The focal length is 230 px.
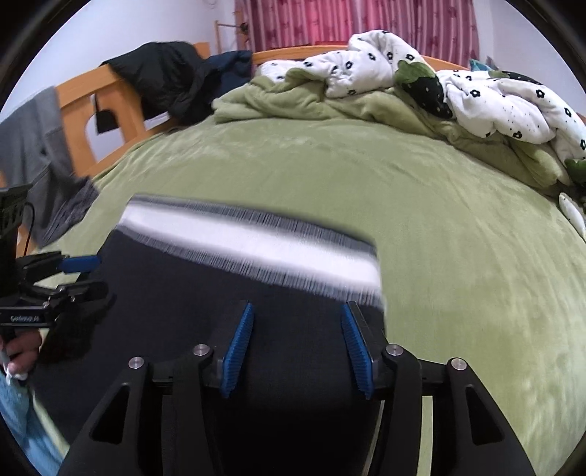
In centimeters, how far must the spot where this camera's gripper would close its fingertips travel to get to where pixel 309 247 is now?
4.2

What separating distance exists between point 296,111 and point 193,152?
31.1cm

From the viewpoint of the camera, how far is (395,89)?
0.46 meters

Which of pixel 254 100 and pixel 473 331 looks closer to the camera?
pixel 473 331

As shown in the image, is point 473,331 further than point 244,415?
Yes

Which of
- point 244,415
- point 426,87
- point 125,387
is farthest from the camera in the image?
point 426,87

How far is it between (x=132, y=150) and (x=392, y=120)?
32.84 inches

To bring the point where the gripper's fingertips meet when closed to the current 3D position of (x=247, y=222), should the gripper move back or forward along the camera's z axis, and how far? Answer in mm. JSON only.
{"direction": "forward", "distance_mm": 32}

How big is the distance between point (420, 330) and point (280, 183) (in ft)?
0.85

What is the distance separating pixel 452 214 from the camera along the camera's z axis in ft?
0.82

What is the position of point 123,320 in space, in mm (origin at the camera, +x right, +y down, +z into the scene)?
(-130, 53, 128)

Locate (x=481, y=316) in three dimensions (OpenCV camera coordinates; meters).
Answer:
(0.170, 0.062, 0.150)

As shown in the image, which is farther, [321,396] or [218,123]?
[218,123]

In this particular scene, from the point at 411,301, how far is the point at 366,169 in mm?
237

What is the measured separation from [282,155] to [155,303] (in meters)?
0.34

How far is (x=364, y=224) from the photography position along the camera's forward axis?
9.62 inches

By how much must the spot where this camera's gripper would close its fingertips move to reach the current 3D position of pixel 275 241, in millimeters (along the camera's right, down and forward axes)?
(-16, -42, 21)

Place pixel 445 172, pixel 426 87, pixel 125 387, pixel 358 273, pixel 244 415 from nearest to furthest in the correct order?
pixel 125 387, pixel 244 415, pixel 358 273, pixel 445 172, pixel 426 87

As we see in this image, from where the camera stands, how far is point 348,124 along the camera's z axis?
1.677ft

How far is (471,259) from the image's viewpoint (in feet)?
0.64

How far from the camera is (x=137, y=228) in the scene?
189 millimetres

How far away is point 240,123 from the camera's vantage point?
0.62 m

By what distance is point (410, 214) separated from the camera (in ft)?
0.83

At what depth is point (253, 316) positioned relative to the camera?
0.394ft

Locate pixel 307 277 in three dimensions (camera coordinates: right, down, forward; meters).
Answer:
(0.006, 0.016, 0.133)

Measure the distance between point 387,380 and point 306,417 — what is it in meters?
0.05

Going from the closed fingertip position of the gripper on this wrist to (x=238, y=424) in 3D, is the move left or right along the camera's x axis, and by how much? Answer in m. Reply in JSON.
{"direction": "left", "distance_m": 0.029}
